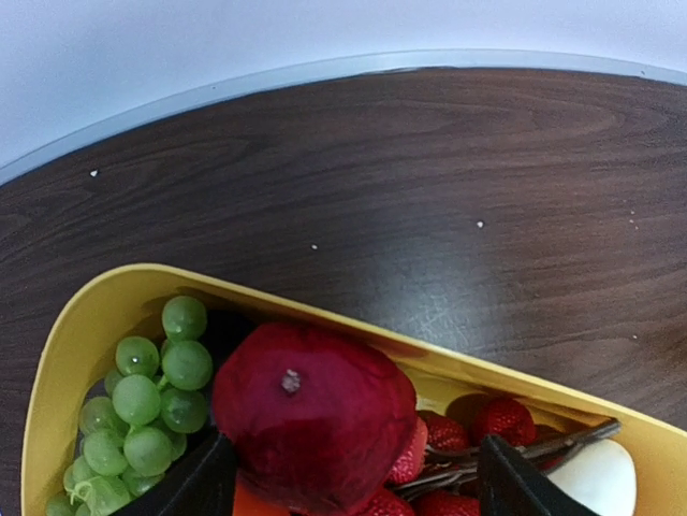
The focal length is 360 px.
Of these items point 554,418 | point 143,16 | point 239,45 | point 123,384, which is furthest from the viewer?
point 239,45

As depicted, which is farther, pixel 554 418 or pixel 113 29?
pixel 113 29

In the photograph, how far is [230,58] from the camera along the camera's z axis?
0.799 ft

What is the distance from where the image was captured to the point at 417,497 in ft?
0.472

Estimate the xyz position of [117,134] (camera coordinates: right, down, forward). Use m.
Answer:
(-0.203, -0.116, 0.252)

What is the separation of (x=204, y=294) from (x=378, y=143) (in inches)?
6.78

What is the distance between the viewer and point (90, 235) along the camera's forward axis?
23.6 cm

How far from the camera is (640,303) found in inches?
8.67

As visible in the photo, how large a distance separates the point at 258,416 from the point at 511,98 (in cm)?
28.6

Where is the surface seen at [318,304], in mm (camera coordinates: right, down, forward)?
(-21, 22, 224)

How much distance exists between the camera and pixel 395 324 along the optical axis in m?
0.221

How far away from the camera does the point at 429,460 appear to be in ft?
0.490

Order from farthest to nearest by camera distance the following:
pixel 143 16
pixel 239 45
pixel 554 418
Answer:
1. pixel 239 45
2. pixel 143 16
3. pixel 554 418

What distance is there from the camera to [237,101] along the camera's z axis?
254 mm

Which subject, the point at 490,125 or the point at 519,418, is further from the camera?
the point at 490,125

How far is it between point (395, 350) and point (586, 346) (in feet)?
0.600

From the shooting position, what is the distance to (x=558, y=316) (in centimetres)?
22.0

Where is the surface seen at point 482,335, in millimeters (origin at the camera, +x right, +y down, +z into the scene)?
(83, 43, 219)

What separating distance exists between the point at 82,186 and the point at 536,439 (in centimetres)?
37.4

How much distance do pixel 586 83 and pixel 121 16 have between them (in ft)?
1.268

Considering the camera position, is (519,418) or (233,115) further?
(233,115)

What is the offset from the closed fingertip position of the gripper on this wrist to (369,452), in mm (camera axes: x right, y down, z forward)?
(4, 0, 2)

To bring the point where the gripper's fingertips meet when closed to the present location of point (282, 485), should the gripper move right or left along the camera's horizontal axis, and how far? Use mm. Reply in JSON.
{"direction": "left", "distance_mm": 21}

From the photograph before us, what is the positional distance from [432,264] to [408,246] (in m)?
0.019

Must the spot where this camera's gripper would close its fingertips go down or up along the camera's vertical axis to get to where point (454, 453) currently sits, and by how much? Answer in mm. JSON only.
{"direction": "down", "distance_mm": 30}

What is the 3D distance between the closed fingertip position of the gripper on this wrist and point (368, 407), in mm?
15

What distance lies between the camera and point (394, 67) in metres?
0.258
